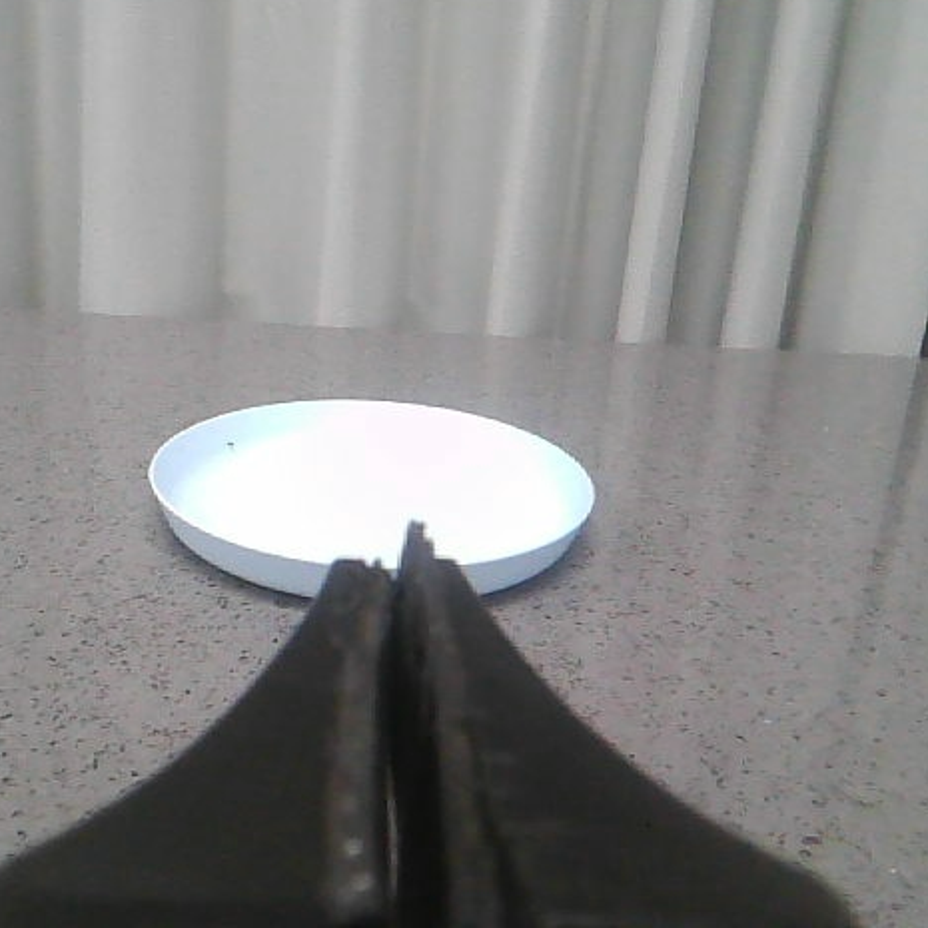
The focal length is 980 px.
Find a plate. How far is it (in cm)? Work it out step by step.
Location: (280, 489)
Edges: (158, 499), (593, 494)
Apparent size = sqrt((593 - 158)^2 + (499 - 494)^2) = 435 px
True size ≈ 17.6 cm
Distance = focal length * true size / apparent size = 980 * 17.6 / 435 = 39.7 cm
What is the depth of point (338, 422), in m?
0.492
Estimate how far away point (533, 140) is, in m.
0.713
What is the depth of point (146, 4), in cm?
68.9
